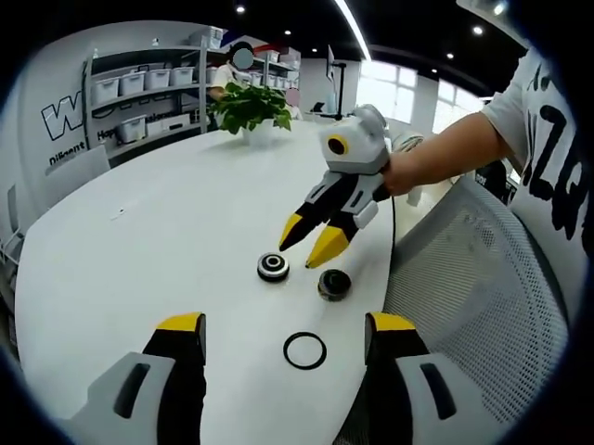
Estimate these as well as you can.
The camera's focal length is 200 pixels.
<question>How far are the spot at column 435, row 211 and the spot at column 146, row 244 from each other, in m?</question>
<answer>Just about 0.506m.</answer>
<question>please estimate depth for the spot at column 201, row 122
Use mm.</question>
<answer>The camera is 2112mm from the spot at column 201, row 122.</answer>
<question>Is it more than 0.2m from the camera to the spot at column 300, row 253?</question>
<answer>Yes</answer>
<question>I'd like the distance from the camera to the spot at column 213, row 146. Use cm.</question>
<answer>It's roughly 84.2cm from the lens.</answer>
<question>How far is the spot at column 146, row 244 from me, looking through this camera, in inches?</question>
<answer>The depth is 11.2in.</answer>
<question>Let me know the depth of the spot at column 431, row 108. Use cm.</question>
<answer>Estimated at 347.4cm.</answer>
